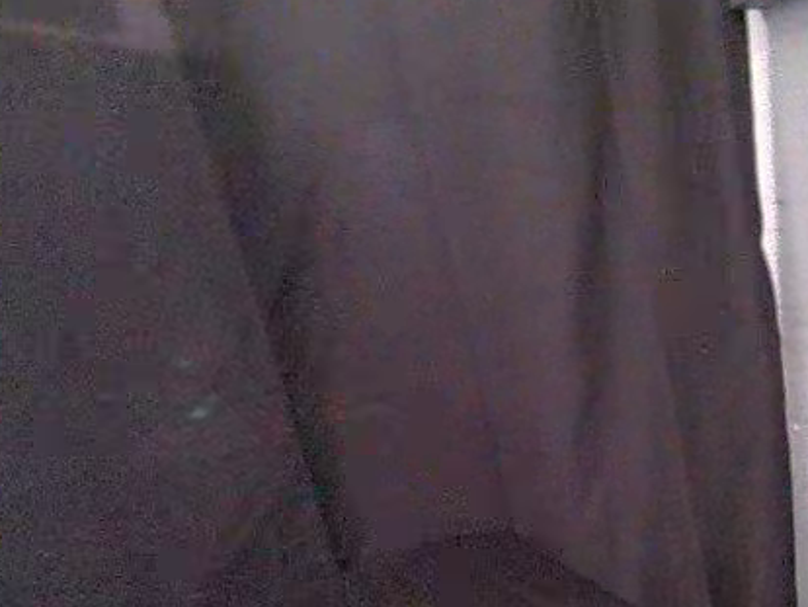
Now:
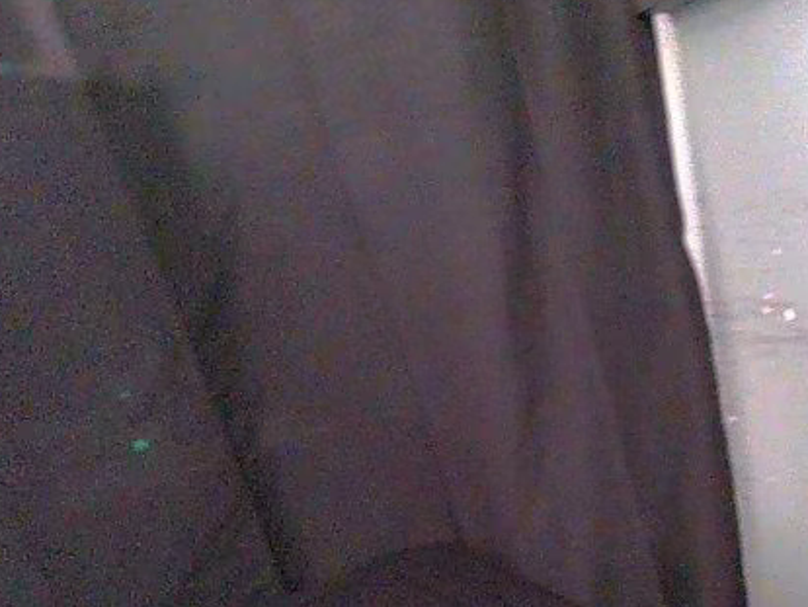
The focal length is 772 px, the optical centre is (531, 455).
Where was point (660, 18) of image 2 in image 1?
[753, 14]
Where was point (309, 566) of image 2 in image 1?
[364, 547]
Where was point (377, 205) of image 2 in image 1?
[454, 192]
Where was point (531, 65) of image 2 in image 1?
[617, 56]
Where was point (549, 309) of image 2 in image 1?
[618, 304]
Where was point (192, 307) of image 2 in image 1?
[267, 285]
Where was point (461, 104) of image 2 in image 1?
[544, 93]
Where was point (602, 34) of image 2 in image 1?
[691, 27]
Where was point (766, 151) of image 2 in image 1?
out of view
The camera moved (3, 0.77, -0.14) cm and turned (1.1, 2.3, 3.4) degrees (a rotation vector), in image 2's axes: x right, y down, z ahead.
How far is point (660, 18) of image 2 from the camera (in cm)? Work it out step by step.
In image 1: (753, 14)
Lens distortion: small
Corrected for the turn = (753, 14) rotated by (-1.1, -2.3, -3.4) degrees = (692, 26)
Parallax in x = 692 - 660 = 32 px
Pixels from centre = 692 - 531 = 161 px
Depth = (focal length · move right - pixels from centre · move ahead) / parallax = (772 · 3 - 161 · (-0.14)) / 32 = (2316 - (-22.54)) / 32 = 2338.54 / 32 = 73.1 cm
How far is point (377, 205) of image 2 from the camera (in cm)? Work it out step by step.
In image 1: (454, 192)
Lens distortion: small
Corrected for the turn = (454, 192) rotated by (-1.1, -2.3, -3.4) degrees = (408, 213)
Parallax in x = 408 - 377 = 31 px
Pixels from centre = 408 - 531 = -123 px
Depth = (focal length · move right - pixels from centre · move ahead) / parallax = (772 · 3 - (-123) · (-0.14)) / 31 = (2316 - 17.22) / 31 = 2298.78 / 31 = 74.2 cm
